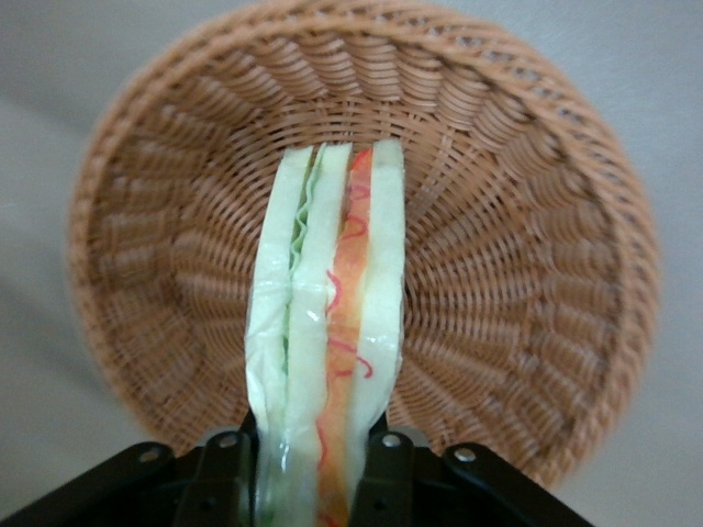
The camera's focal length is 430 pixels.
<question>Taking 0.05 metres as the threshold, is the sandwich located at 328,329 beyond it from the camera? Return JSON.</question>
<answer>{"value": true}</answer>
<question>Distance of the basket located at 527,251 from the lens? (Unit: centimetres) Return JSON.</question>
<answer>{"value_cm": 23.1}</answer>
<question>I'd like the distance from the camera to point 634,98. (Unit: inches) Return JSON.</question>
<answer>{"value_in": 8.2}</answer>
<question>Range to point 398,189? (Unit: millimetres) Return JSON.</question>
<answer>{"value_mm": 154}</answer>
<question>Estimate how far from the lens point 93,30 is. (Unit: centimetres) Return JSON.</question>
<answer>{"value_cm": 23.2}</answer>
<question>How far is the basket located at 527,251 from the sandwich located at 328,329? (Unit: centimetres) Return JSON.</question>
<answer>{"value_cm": 14.4}</answer>
